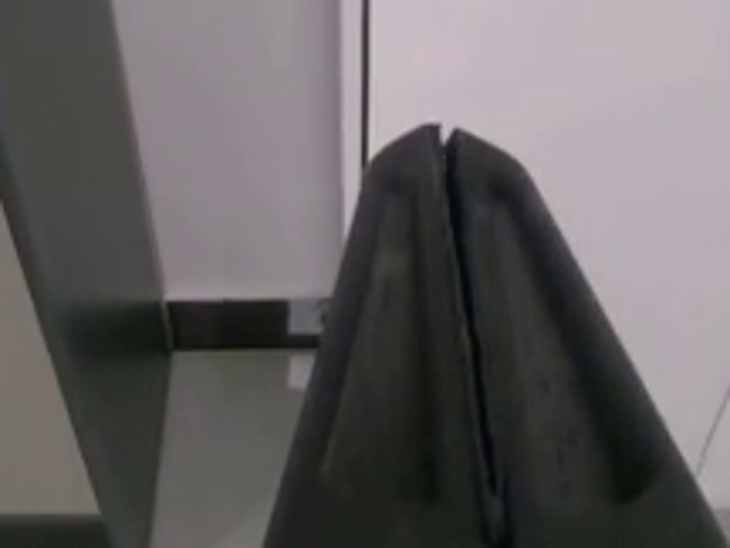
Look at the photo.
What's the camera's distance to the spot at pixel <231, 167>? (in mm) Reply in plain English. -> The z-distance from the camera to the spot at pixel <231, 167> is 916mm.
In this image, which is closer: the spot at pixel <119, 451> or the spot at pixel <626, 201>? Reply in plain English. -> From the camera's viewpoint, the closer of the spot at pixel <119, 451> and the spot at pixel <626, 201> is the spot at pixel <626, 201>.
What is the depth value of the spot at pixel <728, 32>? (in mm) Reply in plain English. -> The estimated depth of the spot at pixel <728, 32> from the camera is 504mm.
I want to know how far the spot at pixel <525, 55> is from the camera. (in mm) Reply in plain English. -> The picture puts the spot at pixel <525, 55> at a depth of 507mm.
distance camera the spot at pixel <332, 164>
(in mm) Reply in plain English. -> The spot at pixel <332, 164> lies at roughly 914mm from the camera.
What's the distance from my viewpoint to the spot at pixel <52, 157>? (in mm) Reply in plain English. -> The range from the camera to the spot at pixel <52, 157> is 634mm.
